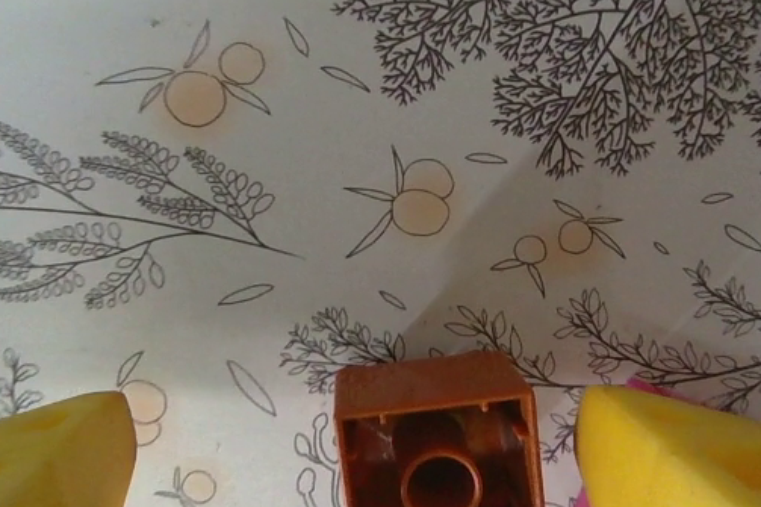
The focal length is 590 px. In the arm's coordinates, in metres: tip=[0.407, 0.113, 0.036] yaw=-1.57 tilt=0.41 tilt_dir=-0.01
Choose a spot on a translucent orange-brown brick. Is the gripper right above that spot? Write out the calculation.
Translucent orange-brown brick: at (437, 474)
Where the gripper would land: (355, 414)
Gap right in the image ≈ 0.013 m
Gap up in the image ≈ -0.012 m
Image right, in the arm's axes = (cos(yaw), sin(yaw)) = (cos(-1.57), sin(-1.57)) = (0.001, -1.000)
Image up, in the arm's axes = (-sin(yaw), cos(yaw)) = (1.000, 0.001)
Move = gap right × image right + gap up × image up = 0.013 × (0.001, -1.000) + (-0.012) × (1.000, 0.001) = (-0.012, -0.013) m
Goal = tip + move = (0.407, 0.113) + (-0.012, -0.013) = (0.395, 0.100) m
Distance to move = √((-0.012)² + (-0.013)²) = 0.018 m
Lined up (within 0.02 m)? 0.018 < 0.02, so yes
